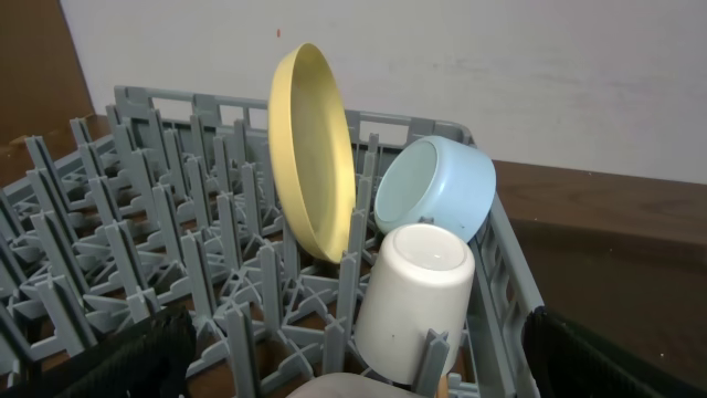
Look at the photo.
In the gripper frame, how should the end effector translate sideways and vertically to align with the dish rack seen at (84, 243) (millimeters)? In the end effector's frame, pointing the fingers straight at the dish rack seen at (84, 243) calls for a shift of 254 millimeters left and 111 millimeters down.
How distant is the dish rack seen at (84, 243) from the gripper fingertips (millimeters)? That's about 346 millimeters.
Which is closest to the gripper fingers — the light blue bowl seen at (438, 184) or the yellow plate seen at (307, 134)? The light blue bowl, it's closer.
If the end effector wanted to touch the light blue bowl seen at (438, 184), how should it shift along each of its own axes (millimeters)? Move 65 millimeters right, 41 millimeters down and 189 millimeters forward.
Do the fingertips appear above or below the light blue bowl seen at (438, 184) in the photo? The fingertips appear below the light blue bowl seen at (438, 184) in the photo.
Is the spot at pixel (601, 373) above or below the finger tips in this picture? The spot at pixel (601, 373) appears below the finger tips in the picture.
